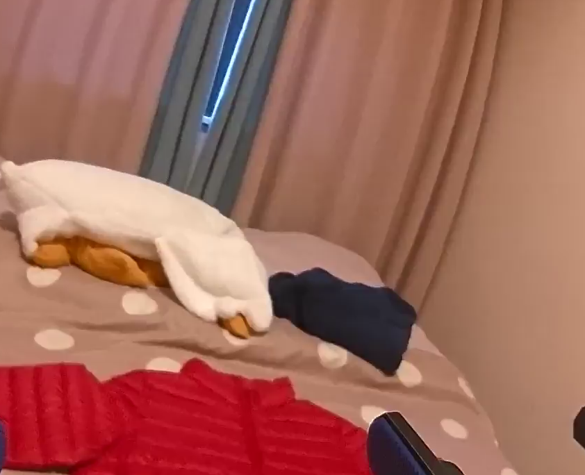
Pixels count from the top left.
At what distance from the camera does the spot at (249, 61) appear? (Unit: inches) 55.3 in
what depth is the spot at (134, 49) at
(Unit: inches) 52.7 in
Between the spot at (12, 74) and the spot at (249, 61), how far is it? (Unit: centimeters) 86.4 cm
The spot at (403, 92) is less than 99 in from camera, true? yes
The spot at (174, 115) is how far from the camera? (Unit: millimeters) 1405 mm
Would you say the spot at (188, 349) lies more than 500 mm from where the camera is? yes
